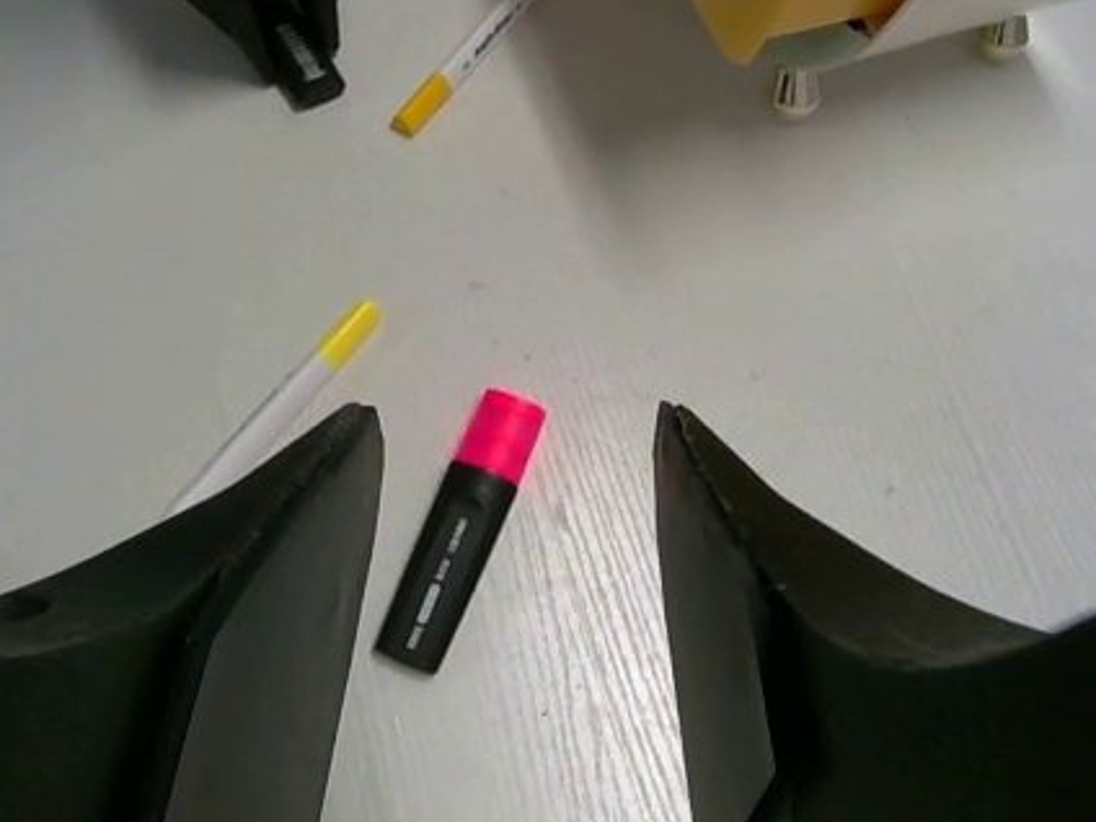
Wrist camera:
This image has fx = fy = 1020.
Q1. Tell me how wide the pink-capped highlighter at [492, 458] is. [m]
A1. 0.024 meters

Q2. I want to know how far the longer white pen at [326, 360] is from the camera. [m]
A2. 0.395 meters

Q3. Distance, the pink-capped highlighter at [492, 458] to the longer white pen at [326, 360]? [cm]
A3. 7.7 centimeters

